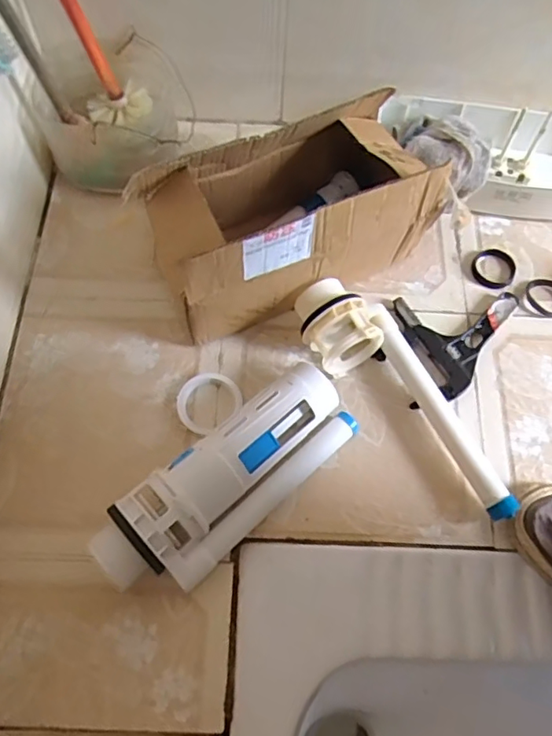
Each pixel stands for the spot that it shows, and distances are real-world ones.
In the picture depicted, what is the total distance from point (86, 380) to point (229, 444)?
7.83 inches

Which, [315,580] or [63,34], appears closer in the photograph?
[315,580]

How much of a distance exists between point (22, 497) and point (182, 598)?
19.5cm

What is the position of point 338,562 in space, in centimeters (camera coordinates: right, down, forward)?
(6.4, 20.1, 58.6)

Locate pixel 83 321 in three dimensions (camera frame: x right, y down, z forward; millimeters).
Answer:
(-229, -56, 677)

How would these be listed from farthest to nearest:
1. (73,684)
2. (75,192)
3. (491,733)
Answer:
(75,192) > (491,733) > (73,684)

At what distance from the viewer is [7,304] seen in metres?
0.649

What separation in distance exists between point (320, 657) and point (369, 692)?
0.160 metres

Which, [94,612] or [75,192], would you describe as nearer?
[94,612]

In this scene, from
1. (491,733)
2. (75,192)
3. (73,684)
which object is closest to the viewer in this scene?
(73,684)

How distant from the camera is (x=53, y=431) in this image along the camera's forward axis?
61.4cm

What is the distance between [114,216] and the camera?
704 millimetres

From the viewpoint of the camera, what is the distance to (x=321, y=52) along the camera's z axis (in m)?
0.715

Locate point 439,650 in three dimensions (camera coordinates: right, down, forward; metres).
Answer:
(0.161, 0.278, 0.560)

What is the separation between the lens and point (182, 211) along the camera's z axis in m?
0.584

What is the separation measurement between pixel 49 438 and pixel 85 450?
41 millimetres

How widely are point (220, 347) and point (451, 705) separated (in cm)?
49.0

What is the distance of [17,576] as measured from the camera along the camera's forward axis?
0.562 m

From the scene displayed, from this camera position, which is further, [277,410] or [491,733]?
[491,733]

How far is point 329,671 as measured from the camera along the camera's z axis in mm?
548

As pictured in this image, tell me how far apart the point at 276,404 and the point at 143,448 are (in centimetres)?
16.2

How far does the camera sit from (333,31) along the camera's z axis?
2.255 ft

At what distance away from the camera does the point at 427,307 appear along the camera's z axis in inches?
27.82
